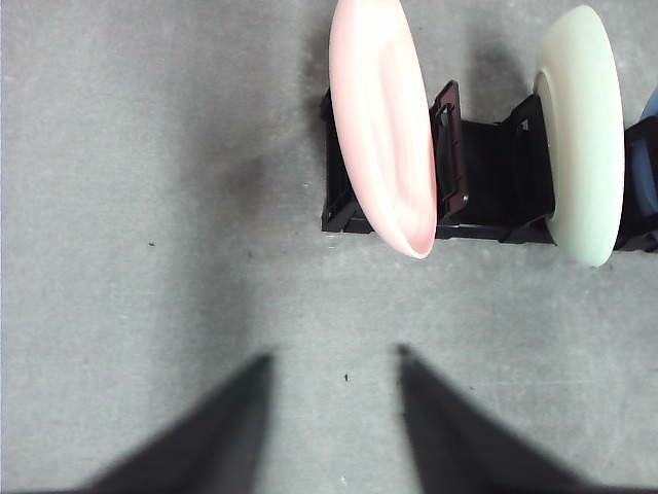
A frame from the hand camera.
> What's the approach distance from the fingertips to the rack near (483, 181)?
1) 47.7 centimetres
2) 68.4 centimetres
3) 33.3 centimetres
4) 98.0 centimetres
3)
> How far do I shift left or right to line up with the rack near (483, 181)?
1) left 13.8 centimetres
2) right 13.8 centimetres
2)
